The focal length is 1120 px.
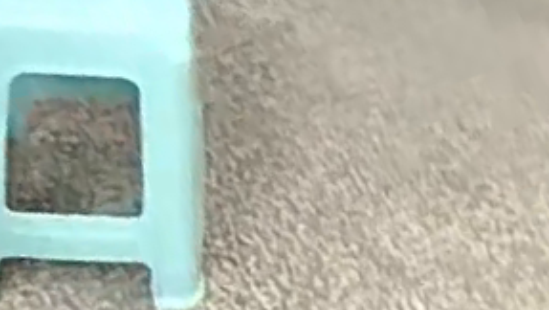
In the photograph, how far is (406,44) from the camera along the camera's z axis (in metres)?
2.037

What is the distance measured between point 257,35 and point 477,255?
592 millimetres

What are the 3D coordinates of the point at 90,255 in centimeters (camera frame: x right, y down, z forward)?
(-23.5, 12.9, 142.2)

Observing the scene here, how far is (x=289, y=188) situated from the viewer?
168.8 centimetres

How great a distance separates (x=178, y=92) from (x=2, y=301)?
0.376 meters

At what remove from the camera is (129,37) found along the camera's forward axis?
125.0 cm

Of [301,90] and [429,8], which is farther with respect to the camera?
[429,8]

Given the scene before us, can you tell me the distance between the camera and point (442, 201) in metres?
1.689

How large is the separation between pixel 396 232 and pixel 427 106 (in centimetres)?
36.7

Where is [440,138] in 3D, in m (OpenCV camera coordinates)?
(0.265, -0.026, 1.817)

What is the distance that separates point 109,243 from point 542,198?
0.685 m

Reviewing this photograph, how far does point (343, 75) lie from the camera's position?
6.390 feet

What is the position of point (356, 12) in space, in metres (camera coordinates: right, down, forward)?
(0.150, -0.261, 2.079)

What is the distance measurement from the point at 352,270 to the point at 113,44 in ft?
1.701

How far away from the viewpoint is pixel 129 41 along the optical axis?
125.2 centimetres

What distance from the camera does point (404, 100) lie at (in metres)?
1.924

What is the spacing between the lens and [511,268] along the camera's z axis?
1606 mm

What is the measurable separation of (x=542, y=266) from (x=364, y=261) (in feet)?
0.828

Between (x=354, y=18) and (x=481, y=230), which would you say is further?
(x=354, y=18)

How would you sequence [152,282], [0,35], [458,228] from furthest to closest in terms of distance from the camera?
[458,228]
[152,282]
[0,35]

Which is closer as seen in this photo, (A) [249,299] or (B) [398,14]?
(A) [249,299]

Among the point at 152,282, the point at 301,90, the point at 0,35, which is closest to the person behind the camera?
the point at 0,35

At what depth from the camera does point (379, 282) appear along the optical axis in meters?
1.556
